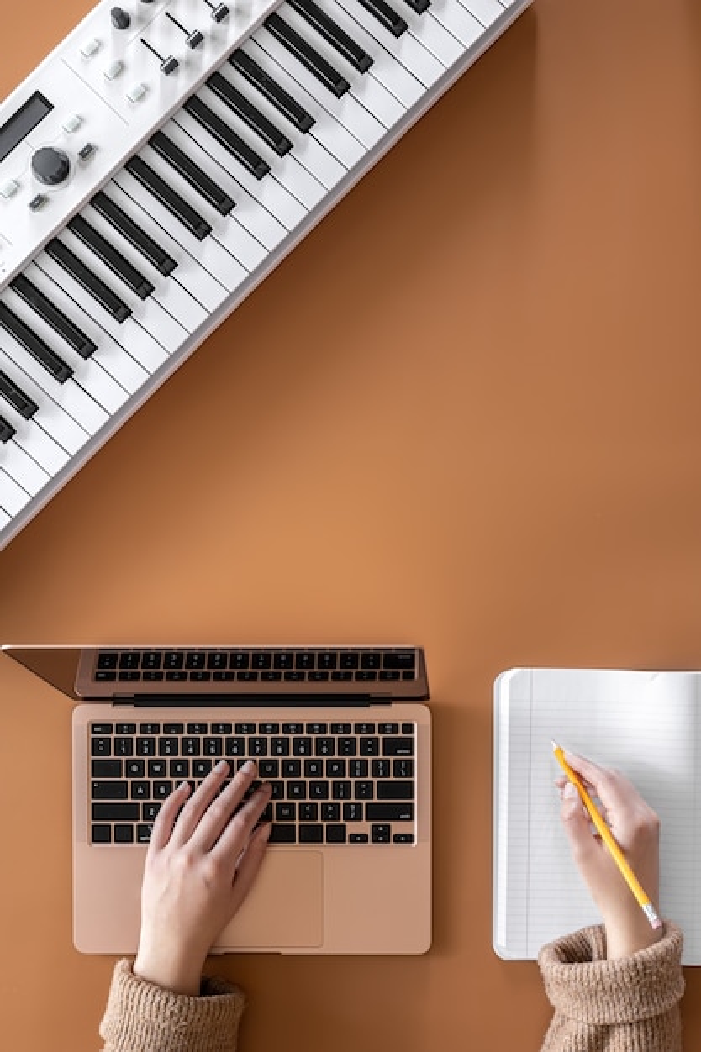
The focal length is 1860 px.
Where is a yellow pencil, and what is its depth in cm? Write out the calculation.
Pixel: (609, 841)
Edge pixels: (553, 741), (659, 926)
Apparent span = √((659 - 553)² + (926 - 741)²) = 213 px
Real span ≈ 17.9 cm
Depth = focal length · real span / apparent span = 1860 · 17.9 / 213 = 156.3 cm
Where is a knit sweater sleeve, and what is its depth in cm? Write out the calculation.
Pixel: (612, 995)
Edge pixels: (545, 990), (679, 999)
Apparent span = √((679 - 545)² + (999 - 990)²) = 134 px
Real span ≈ 11.4 cm
Depth = focal length · real span / apparent span = 1860 · 11.4 / 134 = 158.2 cm
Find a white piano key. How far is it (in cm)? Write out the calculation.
Pixel: (289, 160)
Edge pixels: (209, 94), (326, 190)
Apparent span = √((326 - 209)² + (190 - 94)²) = 151 px
Real span ≈ 12.4 cm
Depth = focal length · real span / apparent span = 1860 · 12.4 / 151 = 152.7 cm
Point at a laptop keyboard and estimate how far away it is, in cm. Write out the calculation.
Pixel: (284, 755)
Edge pixels: (93, 772), (412, 782)
Apparent span = √((412 - 93)² + (782 - 772)²) = 319 px
Real span ≈ 27.9 cm
Depth = focal length · real span / apparent span = 1860 · 27.9 / 319 = 162.7 cm
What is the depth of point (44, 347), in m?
1.53
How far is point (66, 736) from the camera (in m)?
1.65
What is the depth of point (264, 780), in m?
1.63
